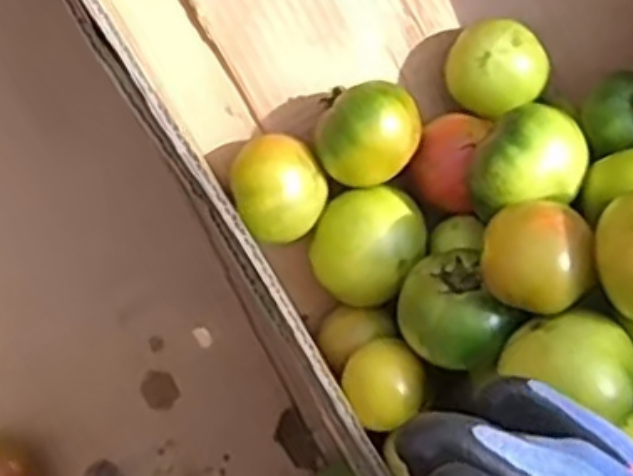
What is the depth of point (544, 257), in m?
0.45
